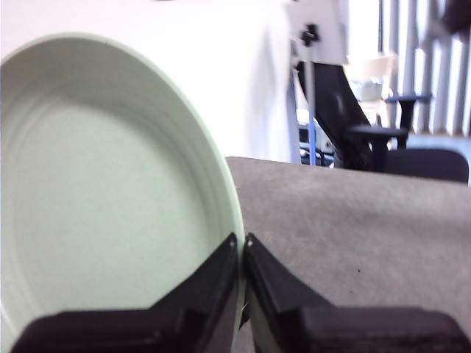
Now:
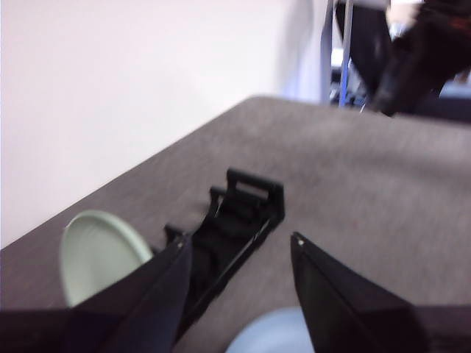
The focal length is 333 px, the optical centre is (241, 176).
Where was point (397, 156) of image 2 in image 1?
[377, 216]
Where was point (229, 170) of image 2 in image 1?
hidden
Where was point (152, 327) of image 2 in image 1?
on the gripper
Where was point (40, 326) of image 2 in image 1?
on the gripper
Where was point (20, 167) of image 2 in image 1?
out of view
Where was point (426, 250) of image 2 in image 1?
hidden
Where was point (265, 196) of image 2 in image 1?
hidden
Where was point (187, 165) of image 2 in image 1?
hidden
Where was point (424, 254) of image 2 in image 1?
hidden
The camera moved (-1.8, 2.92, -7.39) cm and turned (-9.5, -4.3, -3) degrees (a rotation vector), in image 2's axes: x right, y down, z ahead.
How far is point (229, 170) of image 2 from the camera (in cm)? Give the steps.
In image 1: hidden, so can't triangulate
Depth by eye ≈ 63.4 cm
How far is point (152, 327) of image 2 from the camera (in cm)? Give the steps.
In image 1: it moves with the camera, so can't triangulate
Depth by eye ≈ 9.0 cm
